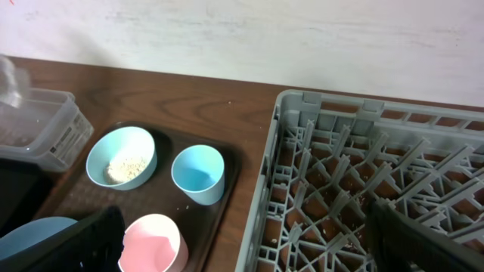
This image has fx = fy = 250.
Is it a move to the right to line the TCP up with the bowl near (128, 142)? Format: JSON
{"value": false}
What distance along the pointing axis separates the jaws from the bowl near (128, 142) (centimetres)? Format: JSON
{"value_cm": 34.7}
